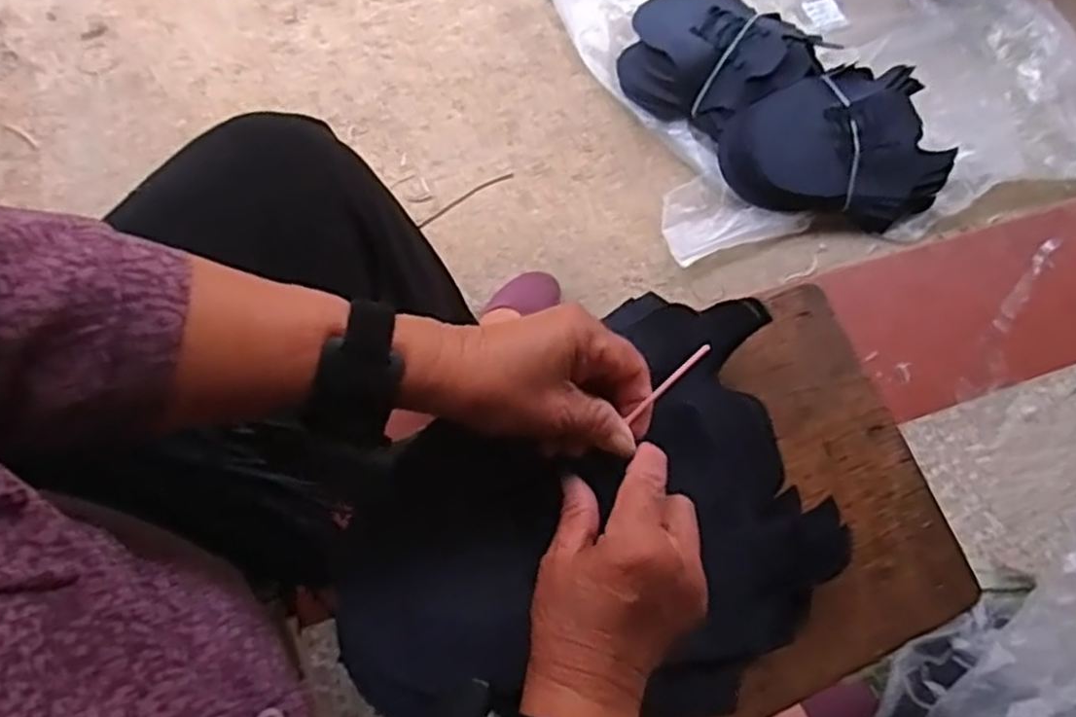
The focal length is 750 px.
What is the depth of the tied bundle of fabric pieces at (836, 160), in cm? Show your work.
Edge pixels: (717, 149), (955, 149)
Real span ≈ 33.2 cm
Span in the image = 955 - 717 = 238 px
Distance from the camera = focal length * real span / span in the image = 750 * 33.2 / 238 = 104.6 cm
